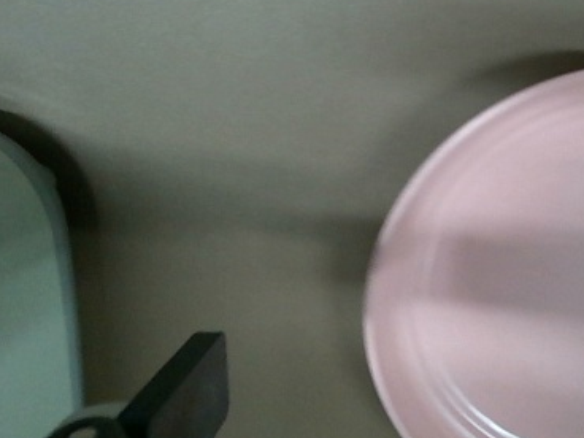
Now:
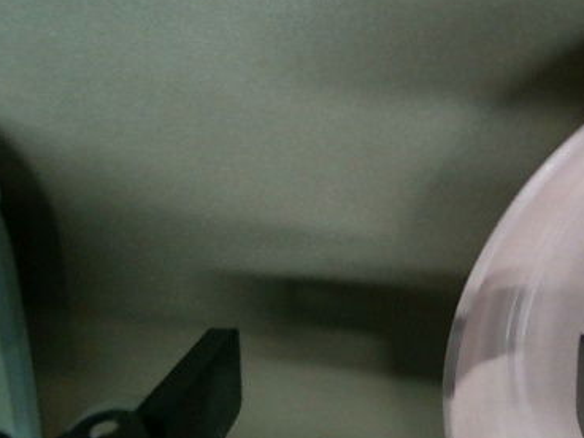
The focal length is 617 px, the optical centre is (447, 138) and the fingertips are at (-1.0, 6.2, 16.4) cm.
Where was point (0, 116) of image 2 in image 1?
[58, 126]
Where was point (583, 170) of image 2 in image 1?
[486, 142]
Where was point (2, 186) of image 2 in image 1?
[57, 175]
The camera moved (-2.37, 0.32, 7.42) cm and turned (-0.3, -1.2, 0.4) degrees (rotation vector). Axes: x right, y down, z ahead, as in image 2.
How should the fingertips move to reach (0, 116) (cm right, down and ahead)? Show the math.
In image 1: (58, 126)
Lens distortion: small
Without the rotation = (58, 126) rotated by (0.3, 1.2, -0.4) degrees = (76, 126)
Shift in x = 76 - 0 = 76 px
Pixels from centre = 76 - 447 = -371 px
Depth = (focal length * move right - pixels from centre * move ahead) / shift = (617 * (-2.37) - (-371) * 7.42) / 76 = (-1462.29 - (-2752.82)) / 76 = 1290.53 / 76 = 17.0 cm
Right of the camera: about -12.5 cm
Down from the camera: about -0.6 cm
Offset = (right, down, depth) - fingertips = (-12.5, -0.6, 17.0) - (-1.0, 6.2, 16.4) = (-11.5, -6.8, 0.6) cm
Between the fingers? no
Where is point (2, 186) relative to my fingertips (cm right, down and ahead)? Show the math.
In image 1: (57, 175)
Lens distortion: small
Without the rotation = (57, 175) rotated by (0.3, 1.2, -0.4) degrees = (75, 174)
Shift in x = 75 - 2 = 73 px
Pixels from centre = 75 - 447 = -372 px
Depth = (focal length * move right - pixels from centre * move ahead) / shift = (617 * (-2.37) - (-372) * 7.42) / 73 = (-1462.29 - (-2760.24)) / 73 = 1297.95 / 73 = 17.8 cm
Right of the camera: about -13.0 cm
Down from the camera: about 1.4 cm
Offset = (right, down, depth) - fingertips = (-13.0, 1.4, 17.8) - (-1.0, 6.2, 16.4) = (-12.0, -4.8, 1.4) cm
Between the fingers? no
